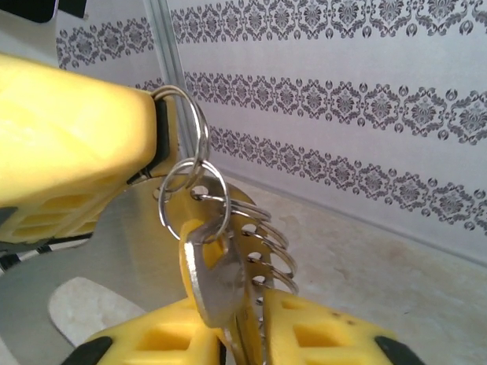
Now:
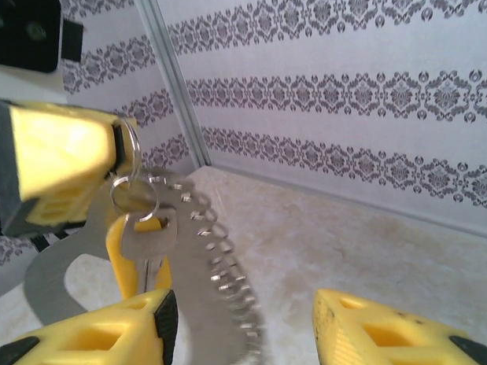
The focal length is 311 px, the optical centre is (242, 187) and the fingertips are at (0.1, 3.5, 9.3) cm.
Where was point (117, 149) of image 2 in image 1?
[158, 138]
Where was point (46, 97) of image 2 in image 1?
[30, 57]
